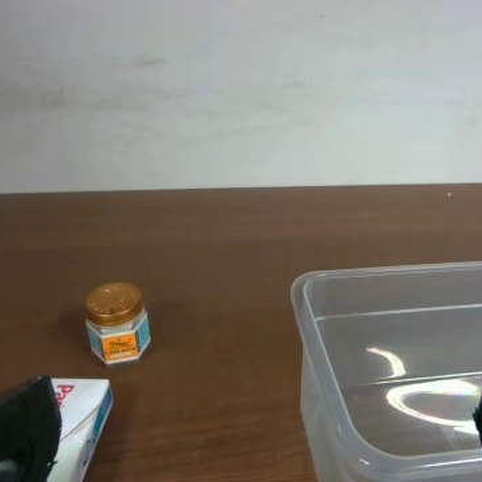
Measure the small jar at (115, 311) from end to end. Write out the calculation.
True size ≈ 5.7 cm
Edges: (112, 284), (122, 361)
Apparent size = √((122 - 112)² + (361 - 284)²) = 78 px
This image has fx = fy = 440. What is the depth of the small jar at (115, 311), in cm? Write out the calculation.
Distance = focal length × true size / apparent size = 440 × 5.7 / 78 = 32.2 cm
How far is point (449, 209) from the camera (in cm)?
59.1
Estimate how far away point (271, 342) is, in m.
0.353
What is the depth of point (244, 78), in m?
0.560
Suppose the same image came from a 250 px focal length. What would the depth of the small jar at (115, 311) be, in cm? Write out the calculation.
Distance = focal length × true size / apparent size = 250 × 5.7 / 78 = 18.3 cm
